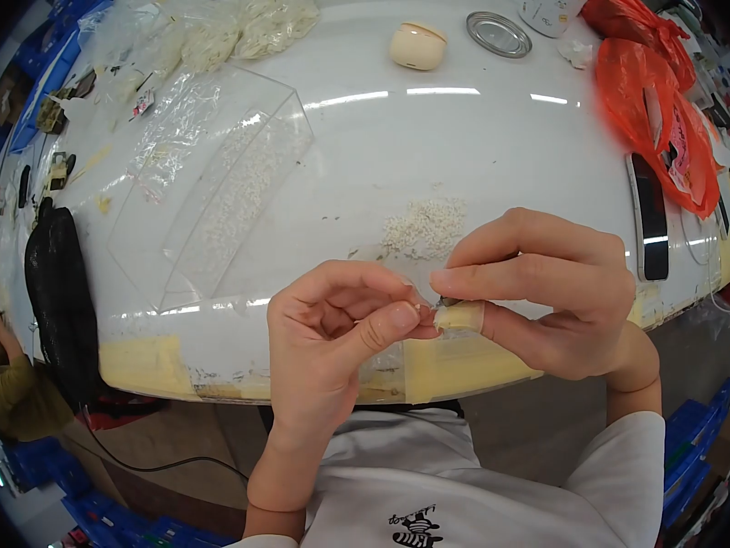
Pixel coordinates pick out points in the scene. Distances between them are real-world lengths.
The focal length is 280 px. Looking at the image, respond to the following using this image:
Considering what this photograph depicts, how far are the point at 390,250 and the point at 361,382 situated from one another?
0.353ft

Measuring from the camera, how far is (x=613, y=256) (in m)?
0.079

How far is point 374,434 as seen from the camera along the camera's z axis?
316 mm

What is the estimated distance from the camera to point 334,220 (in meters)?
0.217

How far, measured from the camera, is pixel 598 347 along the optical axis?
3.49 inches

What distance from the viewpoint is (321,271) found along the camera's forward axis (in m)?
0.136

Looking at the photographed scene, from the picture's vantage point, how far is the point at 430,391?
216 millimetres

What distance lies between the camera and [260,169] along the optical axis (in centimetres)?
21.4

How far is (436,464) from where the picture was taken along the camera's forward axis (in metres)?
0.281

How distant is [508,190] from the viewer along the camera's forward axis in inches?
8.24

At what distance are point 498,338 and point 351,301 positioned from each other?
0.082m

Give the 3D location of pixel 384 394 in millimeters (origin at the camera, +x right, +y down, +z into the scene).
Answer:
(16, 99, 215)

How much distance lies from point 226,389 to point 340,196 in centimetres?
20.1

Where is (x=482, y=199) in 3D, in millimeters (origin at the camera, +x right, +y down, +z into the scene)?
(97, -62, 212)

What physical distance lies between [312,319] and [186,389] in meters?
0.191

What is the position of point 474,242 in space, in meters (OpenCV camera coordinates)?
(0.045, -0.013, 0.110)

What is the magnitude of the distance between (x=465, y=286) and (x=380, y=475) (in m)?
0.253

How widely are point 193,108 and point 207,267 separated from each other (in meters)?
0.167
